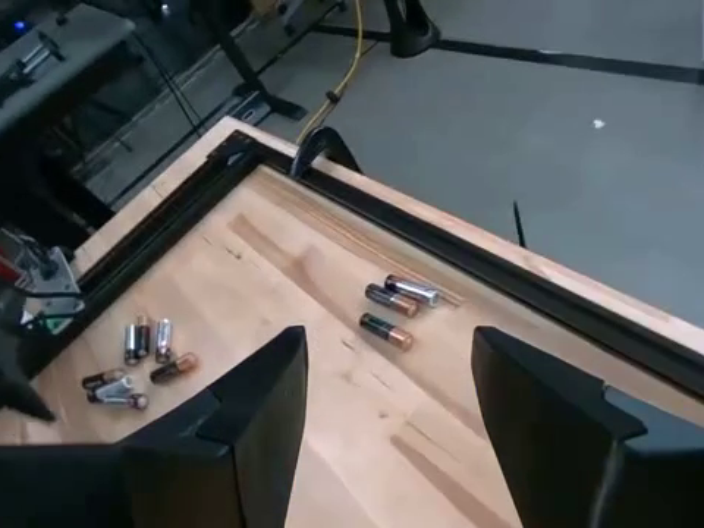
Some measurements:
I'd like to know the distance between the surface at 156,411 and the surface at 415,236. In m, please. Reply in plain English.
The real-world distance between the surface at 156,411 and the surface at 415,236 is approximately 0.298 meters.
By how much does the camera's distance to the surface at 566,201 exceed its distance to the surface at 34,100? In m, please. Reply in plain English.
The depth of the surface at 566,201 exceeds that of the surface at 34,100 by 0.641 meters.
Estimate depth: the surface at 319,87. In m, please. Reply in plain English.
In camera coordinates, the surface at 319,87 has a depth of 2.512 meters.
